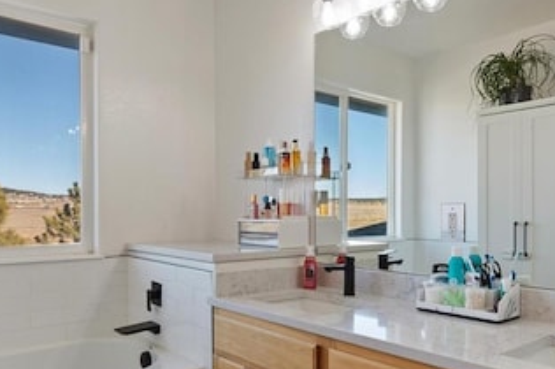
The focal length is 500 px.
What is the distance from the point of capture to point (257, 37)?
2.92 meters

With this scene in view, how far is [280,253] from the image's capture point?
230 centimetres

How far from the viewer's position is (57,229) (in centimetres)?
279

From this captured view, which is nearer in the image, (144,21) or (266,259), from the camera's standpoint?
(266,259)

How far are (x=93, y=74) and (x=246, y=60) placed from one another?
0.86m

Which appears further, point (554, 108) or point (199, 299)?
point (199, 299)

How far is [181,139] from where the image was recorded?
10.3 ft

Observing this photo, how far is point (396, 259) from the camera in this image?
6.81 ft

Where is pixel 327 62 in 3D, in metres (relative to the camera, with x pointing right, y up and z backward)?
(0.25, 0.58, -2.46)

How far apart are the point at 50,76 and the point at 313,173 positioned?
62.1 inches

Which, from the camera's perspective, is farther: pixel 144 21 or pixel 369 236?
pixel 144 21

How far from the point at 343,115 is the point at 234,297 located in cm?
100

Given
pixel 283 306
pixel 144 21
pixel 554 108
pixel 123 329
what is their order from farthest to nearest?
pixel 144 21 → pixel 123 329 → pixel 283 306 → pixel 554 108

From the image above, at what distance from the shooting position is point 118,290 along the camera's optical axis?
2.86 meters

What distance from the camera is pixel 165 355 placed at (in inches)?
92.4

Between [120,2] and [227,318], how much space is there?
198cm

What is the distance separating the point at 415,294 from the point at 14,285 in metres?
1.99

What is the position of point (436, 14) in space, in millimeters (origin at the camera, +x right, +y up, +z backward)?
(629, 661, -1995)

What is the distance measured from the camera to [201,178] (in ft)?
10.5

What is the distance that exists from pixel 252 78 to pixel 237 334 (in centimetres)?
157

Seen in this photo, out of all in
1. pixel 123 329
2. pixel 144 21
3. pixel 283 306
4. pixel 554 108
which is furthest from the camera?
pixel 144 21

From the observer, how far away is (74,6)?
9.27 ft

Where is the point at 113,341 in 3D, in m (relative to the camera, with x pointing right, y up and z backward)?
(-0.90, -0.87, -2.71)
